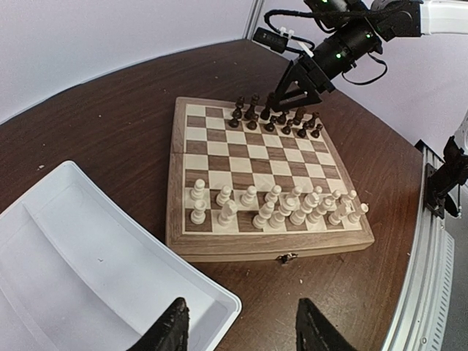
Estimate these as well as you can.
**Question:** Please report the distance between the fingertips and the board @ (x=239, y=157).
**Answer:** 27.4 cm

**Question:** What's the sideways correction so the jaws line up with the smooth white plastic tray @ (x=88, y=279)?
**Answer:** left: 16.6 cm

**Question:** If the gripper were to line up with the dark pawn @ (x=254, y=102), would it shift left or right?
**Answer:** right

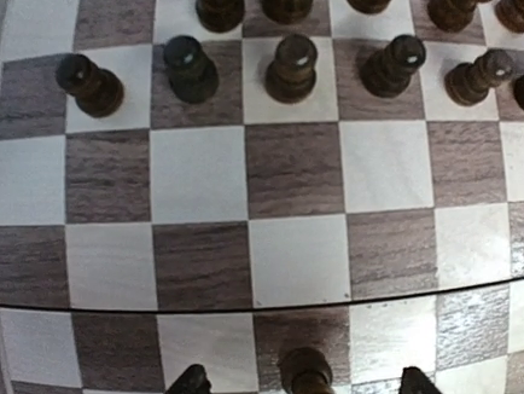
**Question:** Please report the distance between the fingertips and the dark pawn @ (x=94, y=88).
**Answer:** 10.0 cm

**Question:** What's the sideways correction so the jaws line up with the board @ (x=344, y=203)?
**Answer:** right: 1.2 cm

